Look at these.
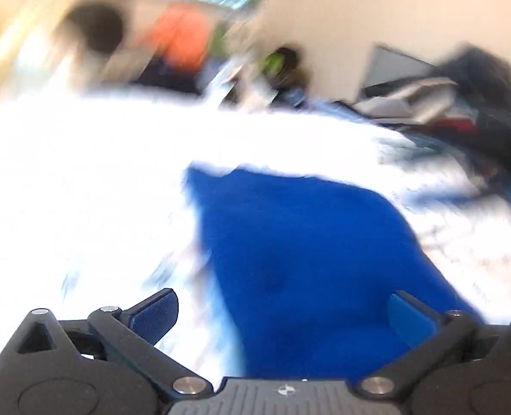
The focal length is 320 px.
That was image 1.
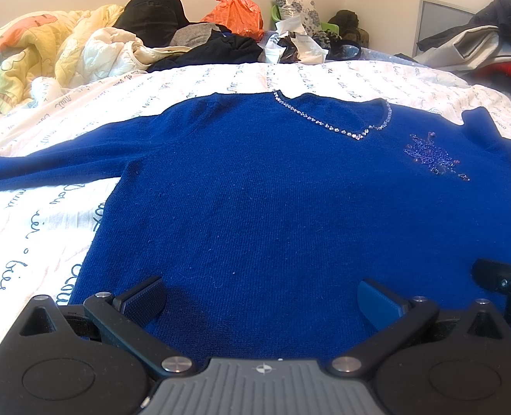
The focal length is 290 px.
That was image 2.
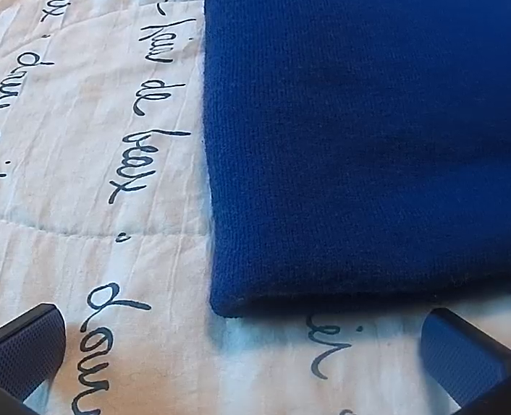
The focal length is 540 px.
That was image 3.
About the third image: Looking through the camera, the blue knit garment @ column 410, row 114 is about 0.178 m away.
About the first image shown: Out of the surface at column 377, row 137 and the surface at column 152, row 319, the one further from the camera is the surface at column 377, row 137.
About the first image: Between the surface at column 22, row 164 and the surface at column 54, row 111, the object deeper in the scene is the surface at column 54, row 111.
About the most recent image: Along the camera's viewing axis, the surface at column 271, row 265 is 0.141 m out.
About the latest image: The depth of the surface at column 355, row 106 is 0.179 m.
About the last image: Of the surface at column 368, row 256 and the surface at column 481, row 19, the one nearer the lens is the surface at column 368, row 256.
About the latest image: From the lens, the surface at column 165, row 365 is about 0.142 m away.
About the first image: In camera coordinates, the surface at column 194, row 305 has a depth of 0.200 m.
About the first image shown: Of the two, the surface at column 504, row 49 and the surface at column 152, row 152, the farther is the surface at column 504, row 49.
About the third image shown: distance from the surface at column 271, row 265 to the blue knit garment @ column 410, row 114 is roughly 0.078 m
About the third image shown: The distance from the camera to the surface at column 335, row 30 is 0.204 m.
